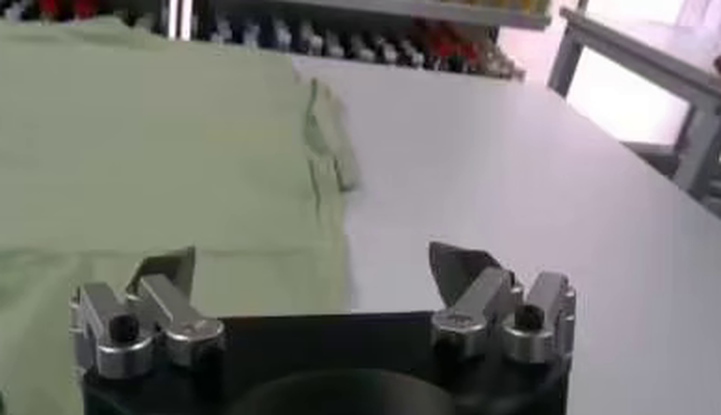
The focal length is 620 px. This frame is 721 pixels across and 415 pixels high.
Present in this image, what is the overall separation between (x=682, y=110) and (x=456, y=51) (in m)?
1.38

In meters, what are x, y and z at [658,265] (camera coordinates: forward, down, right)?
(0.448, 0.040, 0.210)

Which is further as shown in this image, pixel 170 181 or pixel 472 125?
pixel 472 125

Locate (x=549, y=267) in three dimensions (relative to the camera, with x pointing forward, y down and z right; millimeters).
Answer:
(416, 39, 124)

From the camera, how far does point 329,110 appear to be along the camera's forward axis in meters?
0.57

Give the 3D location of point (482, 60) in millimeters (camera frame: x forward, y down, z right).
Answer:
(1689, -404, 333)

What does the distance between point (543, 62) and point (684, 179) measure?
1.07 meters

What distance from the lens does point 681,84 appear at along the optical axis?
1083mm

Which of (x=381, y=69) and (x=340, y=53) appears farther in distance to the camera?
(x=340, y=53)

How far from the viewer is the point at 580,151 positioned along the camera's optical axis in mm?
616

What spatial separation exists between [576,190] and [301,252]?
0.902 ft

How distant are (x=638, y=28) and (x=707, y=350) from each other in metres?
1.13

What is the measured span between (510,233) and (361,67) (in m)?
0.34

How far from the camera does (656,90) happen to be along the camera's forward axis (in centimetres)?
247.9

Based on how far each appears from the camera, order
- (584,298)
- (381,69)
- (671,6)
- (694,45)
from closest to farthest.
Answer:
(584,298), (381,69), (694,45), (671,6)

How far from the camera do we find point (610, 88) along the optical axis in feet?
8.00

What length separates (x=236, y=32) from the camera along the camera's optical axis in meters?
1.59

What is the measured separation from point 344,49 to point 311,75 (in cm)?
100.3

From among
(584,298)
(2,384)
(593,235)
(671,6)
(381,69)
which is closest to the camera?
(2,384)

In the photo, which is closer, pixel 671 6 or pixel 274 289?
pixel 274 289

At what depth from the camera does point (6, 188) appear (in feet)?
1.21

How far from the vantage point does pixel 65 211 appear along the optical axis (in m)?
0.36

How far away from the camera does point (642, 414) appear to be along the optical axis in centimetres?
31.5
